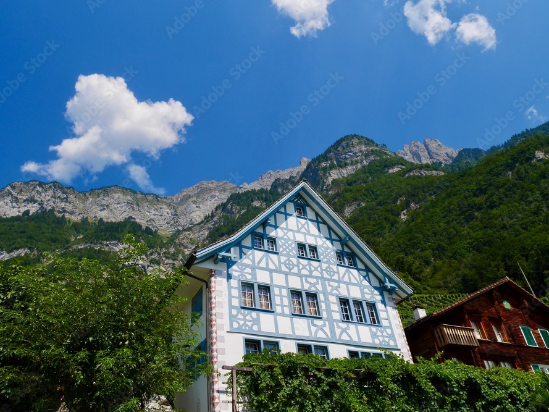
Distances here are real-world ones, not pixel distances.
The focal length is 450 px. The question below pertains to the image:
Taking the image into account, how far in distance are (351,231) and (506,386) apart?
995 cm

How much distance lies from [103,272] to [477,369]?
616 inches

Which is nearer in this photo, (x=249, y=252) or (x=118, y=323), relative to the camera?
(x=118, y=323)

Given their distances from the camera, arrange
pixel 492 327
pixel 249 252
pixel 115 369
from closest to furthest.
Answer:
pixel 115 369 < pixel 249 252 < pixel 492 327

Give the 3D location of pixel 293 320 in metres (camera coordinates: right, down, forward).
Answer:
(0.83, 5.17, 20.04)

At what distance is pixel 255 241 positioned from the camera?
21.9 meters

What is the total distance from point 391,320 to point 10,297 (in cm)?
1749

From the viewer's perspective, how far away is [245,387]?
49.6 feet

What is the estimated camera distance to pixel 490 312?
26.9 meters

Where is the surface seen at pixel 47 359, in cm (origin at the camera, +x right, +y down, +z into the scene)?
(-648, 437, 1254)

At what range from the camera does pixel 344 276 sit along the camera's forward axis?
76.7 feet

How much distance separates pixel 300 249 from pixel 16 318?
13.4 m

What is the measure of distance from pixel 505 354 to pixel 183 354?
19.2 metres

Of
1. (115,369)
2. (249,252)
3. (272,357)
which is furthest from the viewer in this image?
(249,252)

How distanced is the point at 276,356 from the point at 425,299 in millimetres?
49791

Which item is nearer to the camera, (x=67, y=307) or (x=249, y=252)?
(x=67, y=307)

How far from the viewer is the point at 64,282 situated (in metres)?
15.9

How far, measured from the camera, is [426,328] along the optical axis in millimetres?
24759

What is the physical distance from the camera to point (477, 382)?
1852 centimetres

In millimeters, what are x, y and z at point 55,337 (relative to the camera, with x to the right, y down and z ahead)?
(-6516, 3926, 13117)

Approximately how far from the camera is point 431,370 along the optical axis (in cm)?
1783

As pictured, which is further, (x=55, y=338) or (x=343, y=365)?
(x=343, y=365)

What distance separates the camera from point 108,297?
13712mm
